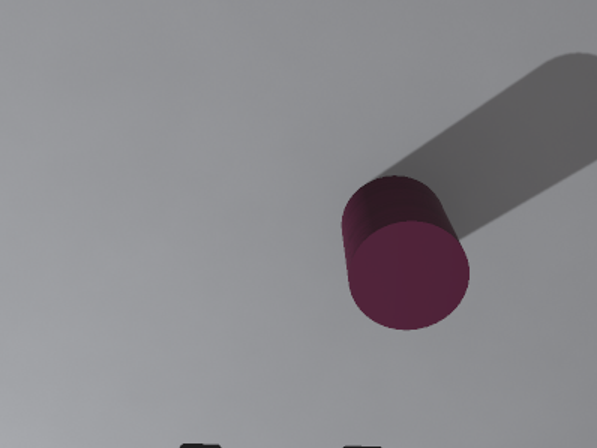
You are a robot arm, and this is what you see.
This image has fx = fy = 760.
Input: camera to the cylinder at (402, 253) distance pls
Measure in mm.
Output: 206 mm
Input: camera to the spot at pixel (503, 137) distance pls
Measure in mm.
Output: 232 mm
Input: camera to the spot at pixel (246, 430) distance pls
Measure in mm.
Output: 274 mm
Input: camera to the spot at pixel (78, 294) distance pls
Measure in mm.
Output: 254 mm
Input: camera to the spot at pixel (24, 363) distance pls
Measure in mm.
Output: 264 mm
Input: camera to the spot at pixel (198, 403) distance pls
Measure in mm.
Output: 270 mm
